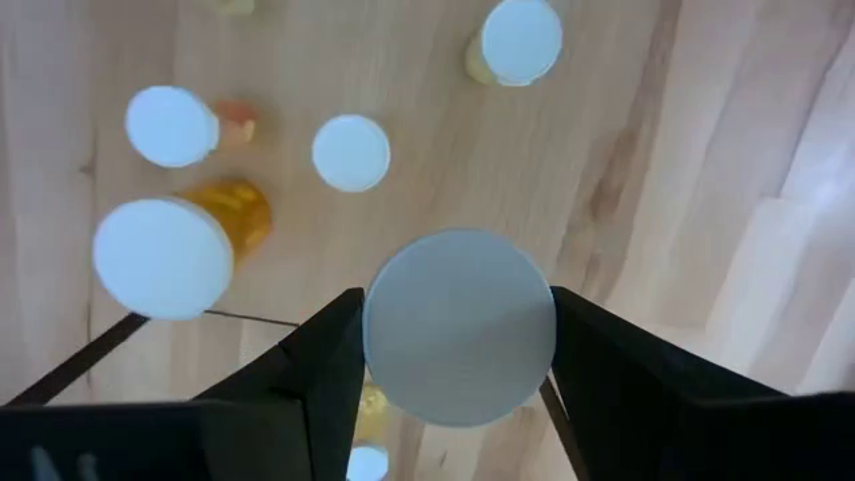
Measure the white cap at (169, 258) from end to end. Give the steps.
Actual size ≈ 4.7 cm
Endpoints: (94, 258), (233, 258)
Size in pixels = 233 - 94 = 139 px
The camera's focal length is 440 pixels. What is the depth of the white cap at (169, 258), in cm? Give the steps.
Distance from the camera = focal length * actual size / size in pixels = 440 * 4.7 / 139 = 14.9 cm
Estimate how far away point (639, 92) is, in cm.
24.7
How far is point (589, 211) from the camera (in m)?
0.27
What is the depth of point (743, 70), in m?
0.25
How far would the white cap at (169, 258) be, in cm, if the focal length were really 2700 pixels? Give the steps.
Distance from the camera = focal length * actual size / size in pixels = 2700 * 4.7 / 139 = 91.3 cm
